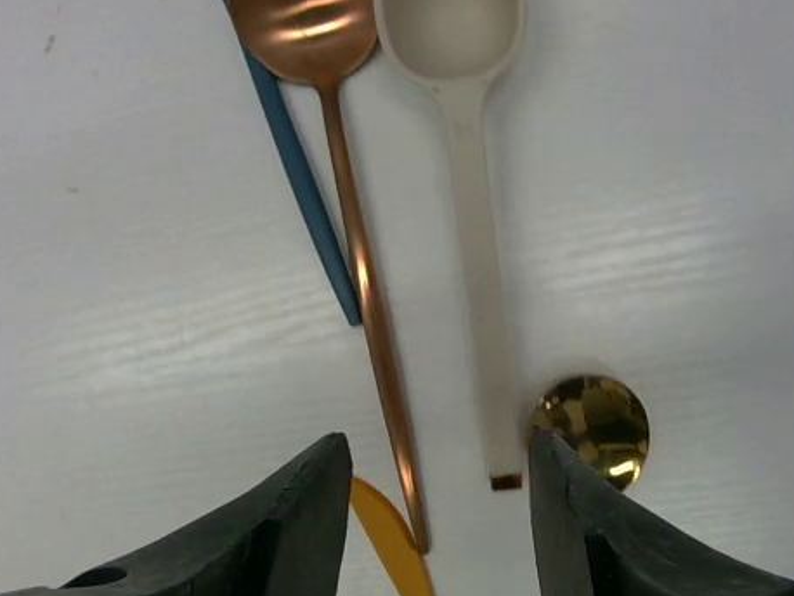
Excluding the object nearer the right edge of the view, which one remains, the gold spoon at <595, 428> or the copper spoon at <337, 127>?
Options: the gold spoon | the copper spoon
the copper spoon

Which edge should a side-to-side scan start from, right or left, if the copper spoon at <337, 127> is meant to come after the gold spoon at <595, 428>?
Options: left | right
right

